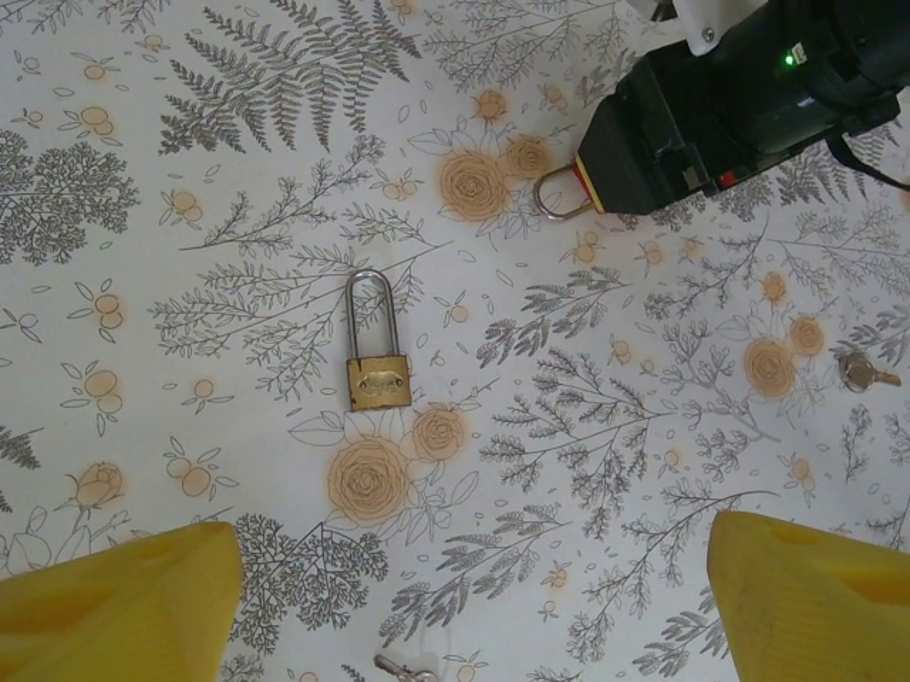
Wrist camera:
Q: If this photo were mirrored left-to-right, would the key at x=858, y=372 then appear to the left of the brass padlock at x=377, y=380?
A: Yes
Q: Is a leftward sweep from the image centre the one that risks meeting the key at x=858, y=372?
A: No
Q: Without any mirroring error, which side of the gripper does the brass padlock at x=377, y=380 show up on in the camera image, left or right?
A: Left
